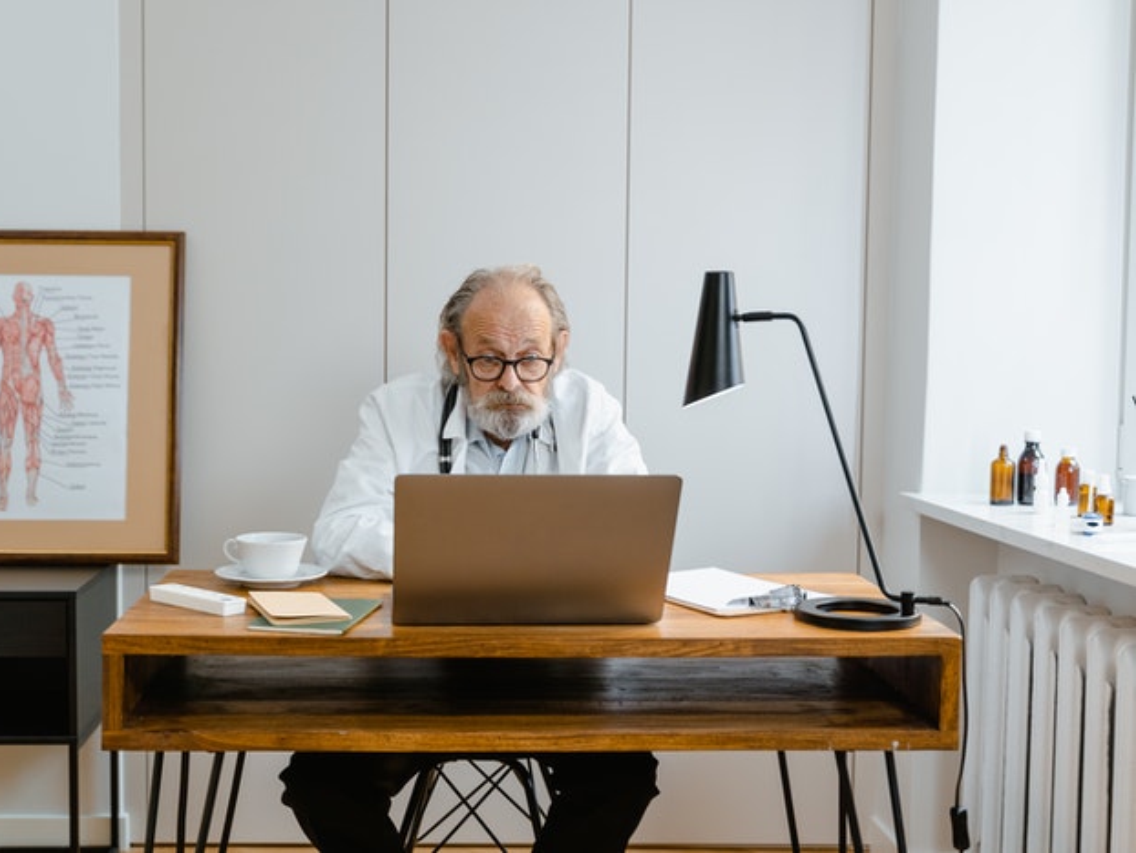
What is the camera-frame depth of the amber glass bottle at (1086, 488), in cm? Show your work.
Edge pixels: (1086, 467), (1082, 515)
Actual size parallel to the image plane ≈ 10.2 cm
Size in pixels = √((1086 − 1082)² + (515 − 467)²) = 48 px
Focal length ≈ 1240 px
Depth = focal length × actual size ÷ size in pixels = 1240 × 10.2 ÷ 48 = 263.5 cm
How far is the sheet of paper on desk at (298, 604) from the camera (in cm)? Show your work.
Edge pixels: (251, 606), (339, 606)
Actual size parallel to the image plane ≈ 13.8 cm
Size in pixels = 339 − 251 = 88 px
Depth = focal length × actual size ÷ size in pixels = 1240 × 13.8 ÷ 88 = 194.5 cm
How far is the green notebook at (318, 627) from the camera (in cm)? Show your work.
Edge pixels: (254, 615), (369, 615)
Actual size parallel to the image plane ≈ 17.2 cm
Size in pixels = 369 − 254 = 115 px
Depth = focal length × actual size ÷ size in pixels = 1240 × 17.2 ÷ 115 = 185.5 cm
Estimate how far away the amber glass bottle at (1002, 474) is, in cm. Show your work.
Edge pixels: (1003, 443), (1001, 505)
Actual size parallel to the image plane ≈ 14.3 cm
Size in pixels = √((1003 − 1001)² + (505 − 443)²) = 62 px
Depth = focal length × actual size ÷ size in pixels = 1240 × 14.3 ÷ 62 = 286.0 cm
